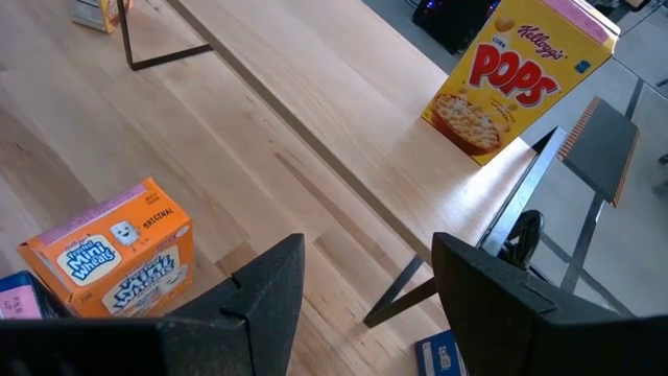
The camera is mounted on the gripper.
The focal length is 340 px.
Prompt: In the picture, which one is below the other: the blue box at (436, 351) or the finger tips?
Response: the blue box at (436, 351)

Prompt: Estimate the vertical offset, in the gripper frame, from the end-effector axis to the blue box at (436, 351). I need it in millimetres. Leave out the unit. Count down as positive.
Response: 190

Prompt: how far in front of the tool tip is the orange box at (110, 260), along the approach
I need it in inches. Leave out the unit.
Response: 2.2

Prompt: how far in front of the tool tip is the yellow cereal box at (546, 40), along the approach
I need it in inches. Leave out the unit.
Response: 5.6

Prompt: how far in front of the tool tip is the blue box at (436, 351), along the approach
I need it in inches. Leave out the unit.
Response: 5.5

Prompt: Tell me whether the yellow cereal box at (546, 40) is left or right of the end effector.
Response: right

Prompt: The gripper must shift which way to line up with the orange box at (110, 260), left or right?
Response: left

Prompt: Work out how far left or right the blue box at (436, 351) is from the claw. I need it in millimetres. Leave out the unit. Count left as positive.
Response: -77

